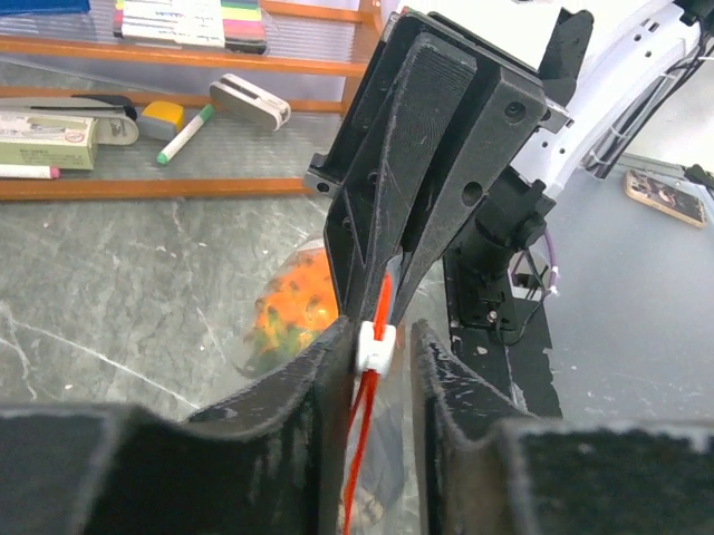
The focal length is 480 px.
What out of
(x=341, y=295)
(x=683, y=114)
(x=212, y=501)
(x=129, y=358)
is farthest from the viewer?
(x=683, y=114)

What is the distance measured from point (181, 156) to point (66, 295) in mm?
221

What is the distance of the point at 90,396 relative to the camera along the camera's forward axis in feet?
1.387

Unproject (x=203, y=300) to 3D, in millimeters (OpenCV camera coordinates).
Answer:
(-153, 33, 500)

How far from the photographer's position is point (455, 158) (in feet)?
0.575

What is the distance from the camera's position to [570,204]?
0.718 meters

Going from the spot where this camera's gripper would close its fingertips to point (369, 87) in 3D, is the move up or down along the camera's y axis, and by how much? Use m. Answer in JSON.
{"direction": "up", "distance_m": 0.087}

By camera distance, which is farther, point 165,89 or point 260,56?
point 165,89

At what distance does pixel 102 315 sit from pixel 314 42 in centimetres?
37.8

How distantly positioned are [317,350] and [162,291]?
42.6cm

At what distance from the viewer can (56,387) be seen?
0.423 m

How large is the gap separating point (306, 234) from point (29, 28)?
0.330 metres

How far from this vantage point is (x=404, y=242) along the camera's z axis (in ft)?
0.604

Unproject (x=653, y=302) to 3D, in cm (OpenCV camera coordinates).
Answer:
(40.2, 4.8, 61.6)

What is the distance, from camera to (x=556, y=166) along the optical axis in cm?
45.1

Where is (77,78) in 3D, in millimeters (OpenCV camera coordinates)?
(-370, -252, 674)

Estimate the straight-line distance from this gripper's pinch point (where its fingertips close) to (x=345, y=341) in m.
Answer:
0.027

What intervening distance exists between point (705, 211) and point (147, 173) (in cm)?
86.8

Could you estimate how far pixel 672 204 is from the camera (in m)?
0.761

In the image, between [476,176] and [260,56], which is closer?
[476,176]

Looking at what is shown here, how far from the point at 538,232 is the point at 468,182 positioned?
348 millimetres

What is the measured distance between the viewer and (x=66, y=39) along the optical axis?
0.467 m

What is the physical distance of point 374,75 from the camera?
0.181 m

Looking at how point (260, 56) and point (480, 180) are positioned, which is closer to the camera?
point (480, 180)

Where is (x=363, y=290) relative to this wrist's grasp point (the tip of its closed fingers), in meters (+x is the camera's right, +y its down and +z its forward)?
(-0.005, -0.010, 0.036)

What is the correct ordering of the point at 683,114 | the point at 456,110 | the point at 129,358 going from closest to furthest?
the point at 456,110 → the point at 129,358 → the point at 683,114

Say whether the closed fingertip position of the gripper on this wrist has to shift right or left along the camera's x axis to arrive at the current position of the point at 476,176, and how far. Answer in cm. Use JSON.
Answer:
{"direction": "right", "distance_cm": 3.7}
